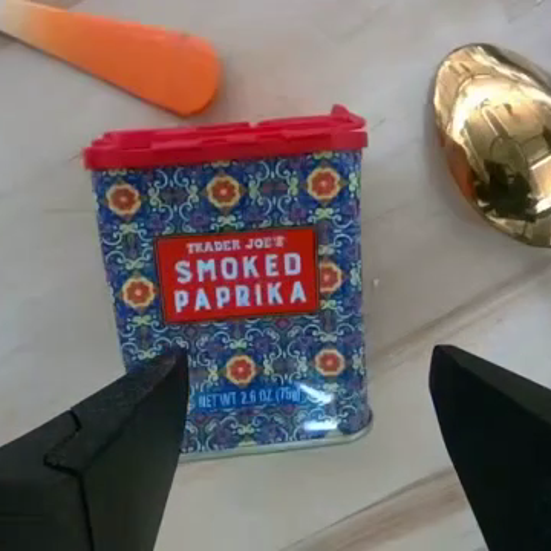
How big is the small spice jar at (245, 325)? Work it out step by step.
Physical size ≈ 8.0 cm
Edge pixels: (222, 124), (260, 451)
Size in the image = √((260 − 222)² + (451 − 124)²) = 329 px
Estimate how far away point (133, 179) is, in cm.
10.7
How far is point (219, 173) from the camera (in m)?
0.107
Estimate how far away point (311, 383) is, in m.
0.123
